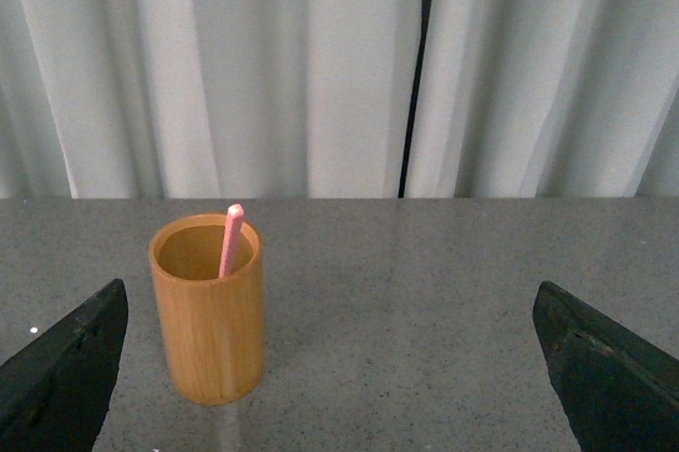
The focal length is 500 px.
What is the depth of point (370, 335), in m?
0.454
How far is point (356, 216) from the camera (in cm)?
62.7
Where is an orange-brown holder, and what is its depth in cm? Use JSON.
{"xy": [209, 314], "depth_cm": 34.2}
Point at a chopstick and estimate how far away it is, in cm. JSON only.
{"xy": [229, 238], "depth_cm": 28.8}
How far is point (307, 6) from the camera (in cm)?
55.8
